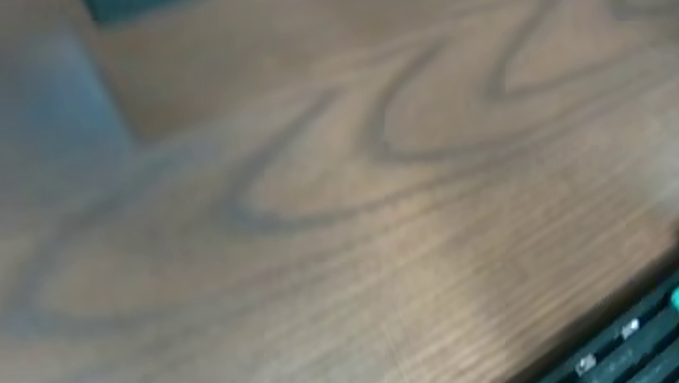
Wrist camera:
Is the surface at (485, 206) more than 16 centimetres from where the picture was taken? -> Yes
I'd like the distance from the camera to the surface at (470, 380). -> Roughly 33.7 centimetres
Less than 20 centimetres between the lens and the surface at (110, 336)? -> No
Could you check if the surface at (493, 274) is closer to the camera than 50 centimetres? -> Yes
How far from the camera would you say the surface at (53, 329) is? -> Roughly 29.4 centimetres
Let me know the depth of the surface at (312, 378). -> Roughly 31.6 centimetres
Compute the depth of the surface at (297, 219) in camera coordinates. -> Roughly 33.9 centimetres
Give me the direct distance from the surface at (493, 274) to the surface at (470, 380). -> Roughly 6.4 centimetres
